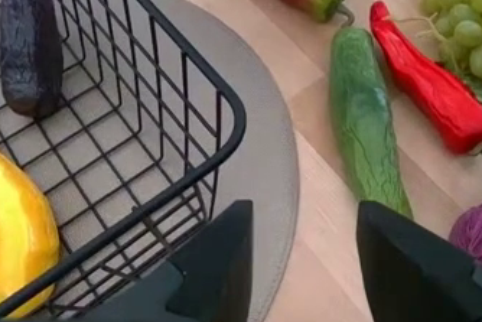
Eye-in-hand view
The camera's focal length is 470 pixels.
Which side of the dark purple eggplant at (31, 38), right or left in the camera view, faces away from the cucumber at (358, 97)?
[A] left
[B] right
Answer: A
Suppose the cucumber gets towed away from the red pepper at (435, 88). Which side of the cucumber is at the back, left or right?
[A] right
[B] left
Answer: A
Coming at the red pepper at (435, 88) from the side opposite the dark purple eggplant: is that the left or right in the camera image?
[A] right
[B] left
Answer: A
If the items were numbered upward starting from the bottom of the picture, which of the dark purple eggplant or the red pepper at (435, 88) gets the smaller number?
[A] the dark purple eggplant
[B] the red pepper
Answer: B
